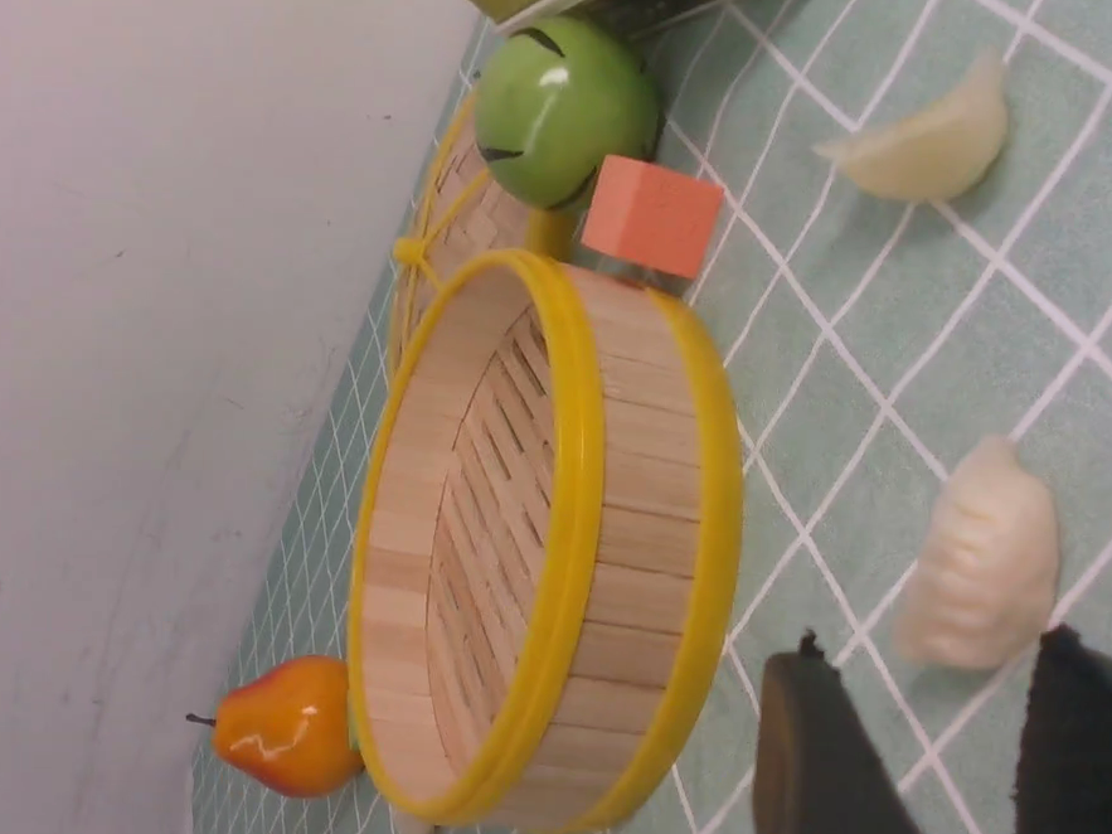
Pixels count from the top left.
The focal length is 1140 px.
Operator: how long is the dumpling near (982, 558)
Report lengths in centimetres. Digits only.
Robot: 4.9
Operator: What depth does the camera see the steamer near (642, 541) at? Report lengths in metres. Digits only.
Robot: 0.364
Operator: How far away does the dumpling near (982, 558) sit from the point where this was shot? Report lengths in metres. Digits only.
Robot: 0.257
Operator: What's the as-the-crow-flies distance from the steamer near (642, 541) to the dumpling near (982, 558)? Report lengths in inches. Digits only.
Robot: 4.8
